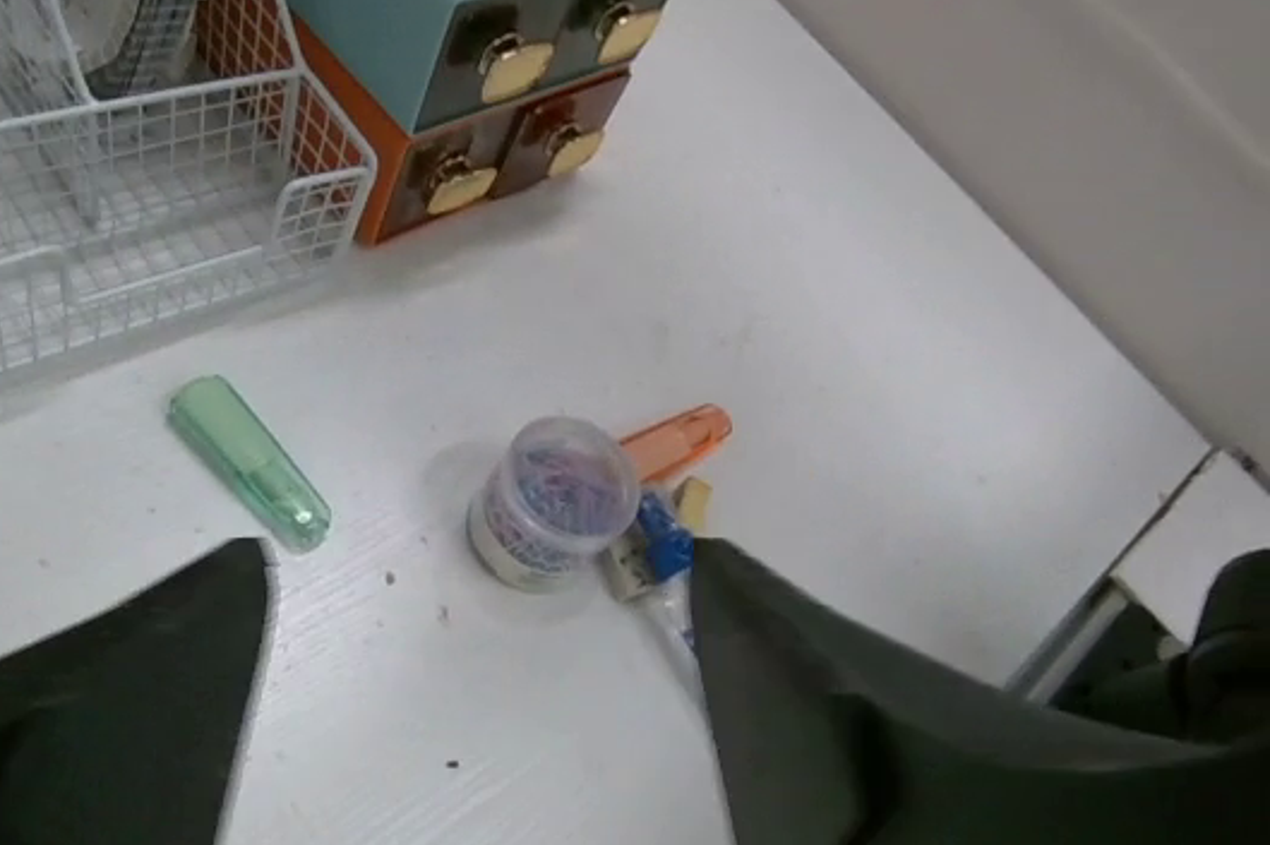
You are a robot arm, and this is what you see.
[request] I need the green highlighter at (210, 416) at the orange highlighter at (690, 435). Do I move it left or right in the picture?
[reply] Right.
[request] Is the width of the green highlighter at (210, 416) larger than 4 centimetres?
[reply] No.
